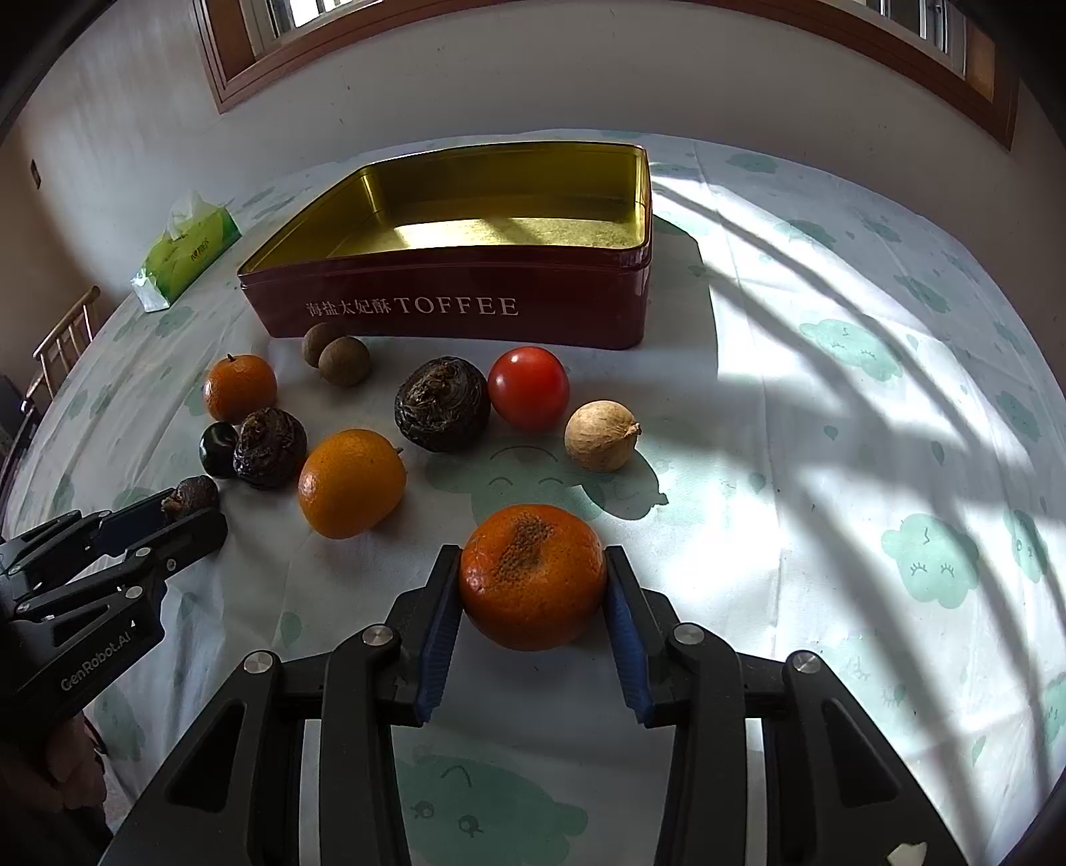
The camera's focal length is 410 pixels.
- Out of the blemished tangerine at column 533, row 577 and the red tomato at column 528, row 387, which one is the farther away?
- The red tomato.
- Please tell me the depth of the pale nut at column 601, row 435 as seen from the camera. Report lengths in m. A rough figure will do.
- 0.13 metres.
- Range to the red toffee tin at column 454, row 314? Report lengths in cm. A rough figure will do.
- 18 centimetres.
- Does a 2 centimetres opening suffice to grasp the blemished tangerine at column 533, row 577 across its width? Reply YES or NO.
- NO.
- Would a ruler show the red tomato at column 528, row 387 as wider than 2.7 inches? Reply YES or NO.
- NO.
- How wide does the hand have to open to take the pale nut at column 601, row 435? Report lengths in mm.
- 24 millimetres.
